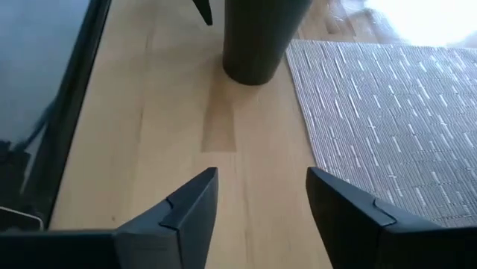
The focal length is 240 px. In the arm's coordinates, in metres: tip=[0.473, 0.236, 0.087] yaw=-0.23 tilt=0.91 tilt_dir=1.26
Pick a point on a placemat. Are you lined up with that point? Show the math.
Placemat: at (387, 128)
Going straight down, the gripper lands at: (242, 221)
Gap right in the picture ≈ 0.157 m
Gap up in the picture ≈ 0.100 m
Picture right, in the arm's axes = (cos(yaw), sin(yaw)) = (cos(-0.23), sin(-0.23)) = (0.974, -0.228)
Picture up, in the arm's axes = (-sin(yaw), cos(yaw)) = (0.228, 0.974)
Move = gap right * picture right + gap up * picture up = 0.157 * (0.974, -0.228) + 0.100 * (0.228, 0.974) = (0.176, 0.062) m
Goal = tip + move = (0.473, 0.236) + (0.176, 0.062) = (0.649, 0.298) m
Distance to move = sqrt(0.176^2 + 0.062^2) = 0.187 m
Lined up (within 0.02 m)? 0.187 >= 0.02, so no
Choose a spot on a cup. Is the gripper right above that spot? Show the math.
Cup: at (256, 37)
Going straight down, the gripper lands at: (242, 221)
Gap right in the picture ≈ 0.005 m
Gap up in the picture ≈ 0.137 m
Picture right, in the arm's axes = (cos(yaw), sin(yaw)) = (cos(-0.23), sin(-0.23)) = (0.974, -0.228)
Picture up, in the arm's axes = (-sin(yaw), cos(yaw)) = (0.228, 0.974)
Move = gap right * picture right + gap up * picture up = 0.005 * (0.974, -0.228) + 0.137 * (0.228, 0.974) = (0.036, 0.132) m
Goal = tip + move = (0.473, 0.236) + (0.036, 0.132) = (0.509, 0.368) m
Distance to move = sqrt(0.036^2 + 0.132^2) = 0.137 m
Lined up (within 0.02 m)? 0.137 >= 0.02, so no
